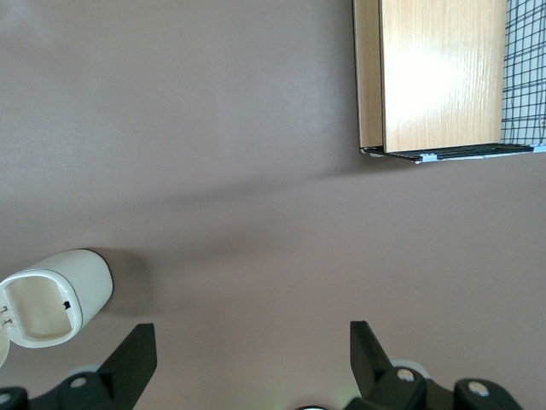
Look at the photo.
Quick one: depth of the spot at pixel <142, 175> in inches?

24.2 in.

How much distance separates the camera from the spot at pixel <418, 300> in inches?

25.8 in.

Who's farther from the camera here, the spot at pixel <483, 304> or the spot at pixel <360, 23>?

The spot at pixel <483, 304>.

